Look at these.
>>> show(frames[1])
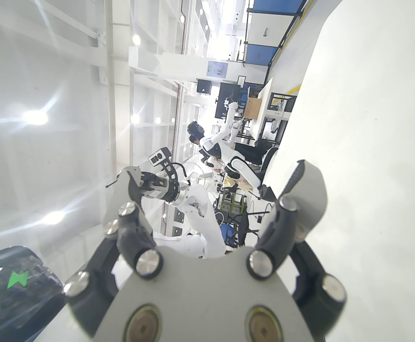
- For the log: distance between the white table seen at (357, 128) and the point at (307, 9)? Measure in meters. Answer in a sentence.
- Measured point to point, the white table seen at (357, 128) and the point at (307, 9) are 3.6 metres apart.
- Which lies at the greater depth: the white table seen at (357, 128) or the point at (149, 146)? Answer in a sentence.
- Of the white table seen at (357, 128) and the point at (149, 146), the more distant from the viewpoint is the point at (149, 146).
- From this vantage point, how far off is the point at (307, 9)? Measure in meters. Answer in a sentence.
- Judging by eye, the point at (307, 9) is 2.4 metres from the camera.
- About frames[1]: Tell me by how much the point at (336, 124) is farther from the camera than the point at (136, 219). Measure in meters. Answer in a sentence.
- With the point at (136, 219) set to zero depth, the point at (336, 124) sits at 0.2 metres.
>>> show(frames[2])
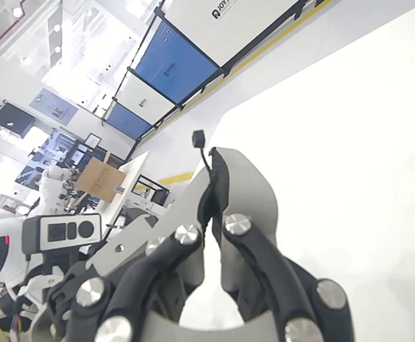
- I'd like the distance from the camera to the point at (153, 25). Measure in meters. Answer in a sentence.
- The image puts the point at (153, 25) at a depth of 3.0 metres.
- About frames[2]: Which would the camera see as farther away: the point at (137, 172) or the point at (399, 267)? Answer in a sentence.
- Seen from the camera, of the point at (137, 172) and the point at (399, 267) the further one is the point at (137, 172).
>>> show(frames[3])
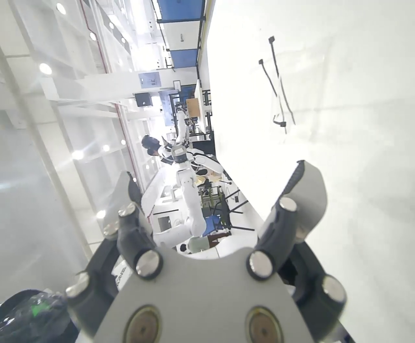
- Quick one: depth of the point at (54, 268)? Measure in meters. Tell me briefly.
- The depth at the point at (54, 268) is 3.4 metres.
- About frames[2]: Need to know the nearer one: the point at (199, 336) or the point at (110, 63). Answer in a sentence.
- Of the point at (199, 336) and the point at (110, 63), nearest the camera position is the point at (199, 336).
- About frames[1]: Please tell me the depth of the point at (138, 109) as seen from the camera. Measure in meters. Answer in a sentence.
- The range from the camera to the point at (138, 109) is 4.4 metres.
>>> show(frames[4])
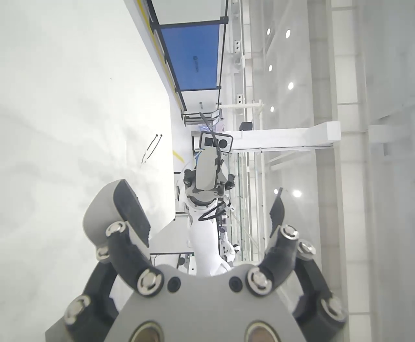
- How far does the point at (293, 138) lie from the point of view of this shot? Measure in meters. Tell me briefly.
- The point at (293, 138) is at a depth of 2.9 metres.
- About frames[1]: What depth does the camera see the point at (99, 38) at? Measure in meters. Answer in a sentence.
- The image puts the point at (99, 38) at a depth of 3.3 metres.
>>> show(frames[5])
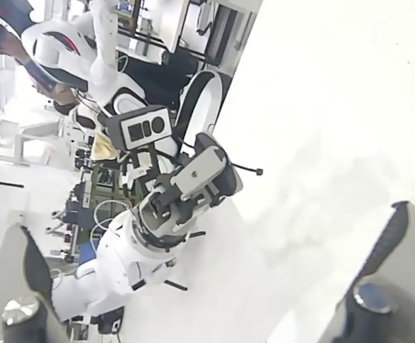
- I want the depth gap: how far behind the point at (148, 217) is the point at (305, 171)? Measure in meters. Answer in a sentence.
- The depth of the point at (305, 171) exceeds that of the point at (148, 217) by 0.1 metres.
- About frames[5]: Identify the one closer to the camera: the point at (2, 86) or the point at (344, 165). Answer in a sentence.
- Out of the point at (2, 86) and the point at (344, 165), closest to the camera is the point at (344, 165).
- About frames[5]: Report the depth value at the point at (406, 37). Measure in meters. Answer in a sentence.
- Along the camera's viewing axis, the point at (406, 37) is 0.3 metres out.
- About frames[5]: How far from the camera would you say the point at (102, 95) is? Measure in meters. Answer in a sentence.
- Judging by eye, the point at (102, 95) is 1.7 metres from the camera.
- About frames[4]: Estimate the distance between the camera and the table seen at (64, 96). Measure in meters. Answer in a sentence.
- In camera coordinates, the table seen at (64, 96) has a depth of 0.2 metres.
